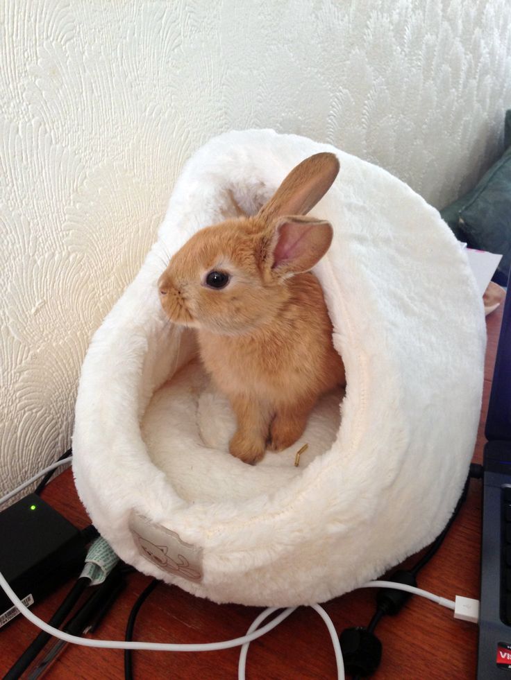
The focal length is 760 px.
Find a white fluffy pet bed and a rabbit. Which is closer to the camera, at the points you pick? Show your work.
White fluffy pet bed: at (350, 446), depth ≈ 56.2 cm
Rabbit: at (263, 310), depth ≈ 63.1 cm
Compare the depths: 56.2 < 63.1
Closer: white fluffy pet bed
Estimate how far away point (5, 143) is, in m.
0.600
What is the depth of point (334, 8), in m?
0.889
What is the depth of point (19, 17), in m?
0.578
